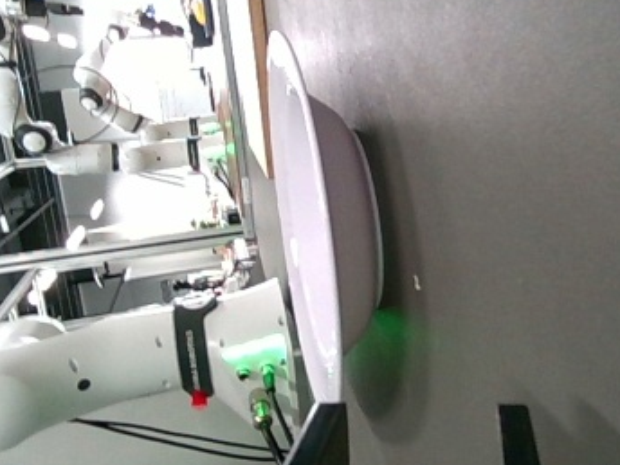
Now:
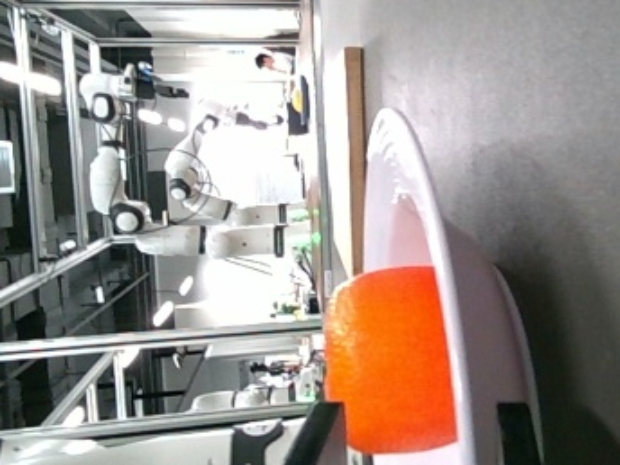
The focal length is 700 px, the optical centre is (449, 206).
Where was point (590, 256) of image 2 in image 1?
[392, 114]
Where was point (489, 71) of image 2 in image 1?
[343, 5]
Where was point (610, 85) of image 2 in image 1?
[392, 21]
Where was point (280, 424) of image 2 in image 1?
[214, 299]
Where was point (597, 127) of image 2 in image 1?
[389, 43]
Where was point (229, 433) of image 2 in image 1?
[170, 310]
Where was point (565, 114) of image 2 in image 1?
[377, 36]
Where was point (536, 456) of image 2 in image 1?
on the gripper
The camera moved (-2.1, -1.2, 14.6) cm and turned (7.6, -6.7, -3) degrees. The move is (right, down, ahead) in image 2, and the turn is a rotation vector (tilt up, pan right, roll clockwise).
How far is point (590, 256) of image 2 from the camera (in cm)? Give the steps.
In image 1: (392, 114)
Lens distortion: small
Corrected for the turn = (392, 114) rotated by (-7.6, 6.7, 3) degrees = (477, 207)
Shift in x = 477 - 590 = -113 px
Pixels from centre = 477 - 449 = 28 px
Depth = (focal length × move right - pixels from centre × move ahead) / shift = (700 × (-2.1) - 28 × 14.6) / (-113) = (-1470 - 408.8) / (-113) = -1878.8 / (-113) = 16.6 cm
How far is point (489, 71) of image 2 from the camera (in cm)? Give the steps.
In image 1: (343, 5)
Lens distortion: small
Corrected for the turn = (343, 5) rotated by (-7.6, 6.7, 3) degrees = (435, 101)
Shift in x = 435 - 489 = -54 px
Pixels from centre = 435 - 449 = -14 px
Depth = (focal length × move right - pixels from centre × move ahead) / shift = (700 × (-2.1) - (-14) × 14.6) / (-54) = (-1470 - (-204.4)) / (-54) = -1265.6 / (-54) = 23.4 cm
